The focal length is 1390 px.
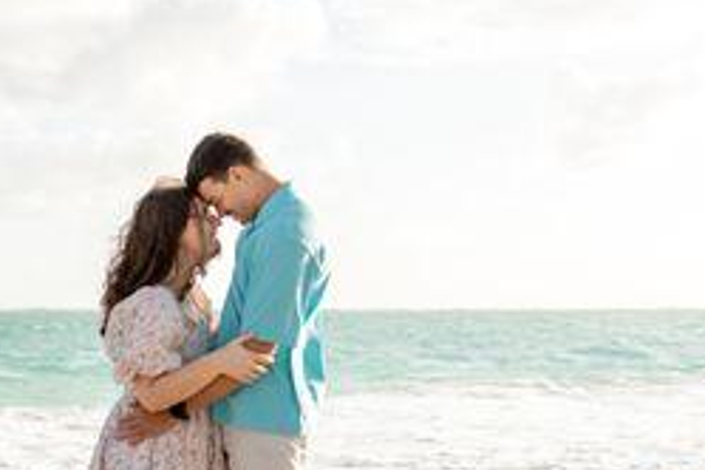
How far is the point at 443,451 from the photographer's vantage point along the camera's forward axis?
42.5ft

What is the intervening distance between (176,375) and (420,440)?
10.2 meters

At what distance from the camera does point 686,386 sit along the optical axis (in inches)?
952

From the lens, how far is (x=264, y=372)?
13.9ft

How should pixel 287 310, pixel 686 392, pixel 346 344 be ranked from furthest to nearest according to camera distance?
pixel 346 344, pixel 686 392, pixel 287 310

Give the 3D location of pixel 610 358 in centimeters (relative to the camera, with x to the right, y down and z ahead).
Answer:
(594, 287, 3238)

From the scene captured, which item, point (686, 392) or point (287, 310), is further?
point (686, 392)

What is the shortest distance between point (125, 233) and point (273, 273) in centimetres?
54

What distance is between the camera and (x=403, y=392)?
22220 mm

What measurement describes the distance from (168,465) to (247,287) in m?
0.62

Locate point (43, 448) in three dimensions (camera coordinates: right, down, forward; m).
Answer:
(-2.99, 2.07, 13.15)

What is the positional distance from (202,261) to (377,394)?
17464 millimetres

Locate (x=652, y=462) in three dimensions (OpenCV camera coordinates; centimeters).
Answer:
(256, 196, 1195)

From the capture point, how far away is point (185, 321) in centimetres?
427

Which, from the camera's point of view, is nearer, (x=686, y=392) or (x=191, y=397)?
(x=191, y=397)

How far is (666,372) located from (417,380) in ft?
18.1

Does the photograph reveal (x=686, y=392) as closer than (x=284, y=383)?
No

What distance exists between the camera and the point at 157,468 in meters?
4.30

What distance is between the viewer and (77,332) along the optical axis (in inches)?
1960

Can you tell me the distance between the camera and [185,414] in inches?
170

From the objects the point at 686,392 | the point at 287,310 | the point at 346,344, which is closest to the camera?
the point at 287,310

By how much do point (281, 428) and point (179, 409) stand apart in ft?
1.08

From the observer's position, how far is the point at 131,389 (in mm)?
4242
